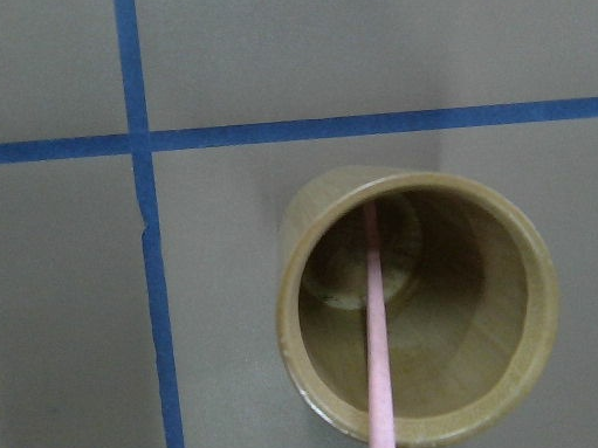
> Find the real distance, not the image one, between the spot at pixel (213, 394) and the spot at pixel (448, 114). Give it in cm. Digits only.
19.5
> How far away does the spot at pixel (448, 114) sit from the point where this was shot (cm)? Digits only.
28.0
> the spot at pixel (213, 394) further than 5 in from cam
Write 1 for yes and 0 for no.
1
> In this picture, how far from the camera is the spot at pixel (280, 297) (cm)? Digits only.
16.1
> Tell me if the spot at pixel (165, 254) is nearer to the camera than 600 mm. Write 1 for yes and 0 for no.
1
